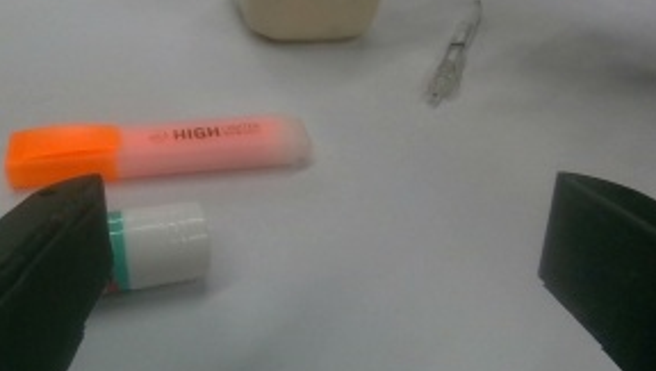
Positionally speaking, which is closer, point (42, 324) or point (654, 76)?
point (42, 324)

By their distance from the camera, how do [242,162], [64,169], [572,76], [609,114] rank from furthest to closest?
[572,76] > [609,114] > [242,162] > [64,169]

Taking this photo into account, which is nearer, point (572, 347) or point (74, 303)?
point (74, 303)

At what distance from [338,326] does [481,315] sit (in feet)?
0.179

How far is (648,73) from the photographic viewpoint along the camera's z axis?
14.00 inches

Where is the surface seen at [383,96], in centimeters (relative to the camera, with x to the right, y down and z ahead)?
(3.0, -4.9, 27.4)

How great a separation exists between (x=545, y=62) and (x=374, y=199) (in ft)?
0.641

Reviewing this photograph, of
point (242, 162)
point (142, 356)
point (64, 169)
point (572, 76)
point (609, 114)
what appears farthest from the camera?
point (572, 76)

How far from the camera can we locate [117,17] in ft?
0.912

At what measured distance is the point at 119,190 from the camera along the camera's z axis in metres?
0.190

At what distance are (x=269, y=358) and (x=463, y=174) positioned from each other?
13.2cm

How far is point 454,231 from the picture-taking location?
214 mm

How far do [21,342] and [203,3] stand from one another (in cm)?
28.8

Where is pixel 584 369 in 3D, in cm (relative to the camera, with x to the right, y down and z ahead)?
(8.7, 6.3, 18.1)

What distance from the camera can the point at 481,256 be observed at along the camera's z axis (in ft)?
0.679

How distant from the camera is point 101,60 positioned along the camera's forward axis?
246 mm

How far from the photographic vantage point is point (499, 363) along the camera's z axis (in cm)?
17.5

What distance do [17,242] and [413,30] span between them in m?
0.311

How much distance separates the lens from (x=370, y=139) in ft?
0.804

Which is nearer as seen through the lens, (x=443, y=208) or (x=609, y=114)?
(x=443, y=208)

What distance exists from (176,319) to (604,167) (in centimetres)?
22.6

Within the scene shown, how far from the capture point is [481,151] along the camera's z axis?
25.6 cm

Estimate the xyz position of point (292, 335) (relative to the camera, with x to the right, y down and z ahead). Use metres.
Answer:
(-0.012, 0.049, 0.165)
